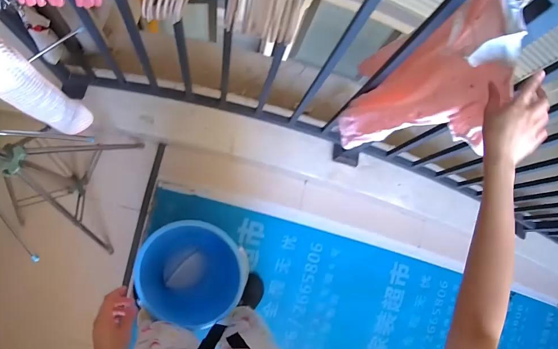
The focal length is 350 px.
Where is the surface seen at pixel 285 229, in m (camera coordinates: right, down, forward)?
(0.028, 0.213, 1.358)

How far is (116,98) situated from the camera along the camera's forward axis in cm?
119.4

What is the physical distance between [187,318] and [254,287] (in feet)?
1.07

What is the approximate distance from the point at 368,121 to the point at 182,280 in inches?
32.21

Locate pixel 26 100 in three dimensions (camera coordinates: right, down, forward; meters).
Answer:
(-0.494, -0.174, 0.568)

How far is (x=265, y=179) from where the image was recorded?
51.84 inches

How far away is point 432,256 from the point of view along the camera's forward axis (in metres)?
1.46

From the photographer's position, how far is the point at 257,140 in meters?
1.24

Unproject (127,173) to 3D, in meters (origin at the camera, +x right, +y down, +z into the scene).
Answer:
(-0.579, -0.013, 1.261)

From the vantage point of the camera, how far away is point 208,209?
4.294ft

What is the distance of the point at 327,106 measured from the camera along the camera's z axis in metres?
1.58

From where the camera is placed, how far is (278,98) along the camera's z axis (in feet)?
4.50

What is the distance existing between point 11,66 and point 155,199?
0.86m

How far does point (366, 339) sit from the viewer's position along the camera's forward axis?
4.433 feet

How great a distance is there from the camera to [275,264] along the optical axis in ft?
4.32

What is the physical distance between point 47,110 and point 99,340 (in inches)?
20.42

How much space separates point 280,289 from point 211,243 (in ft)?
1.06
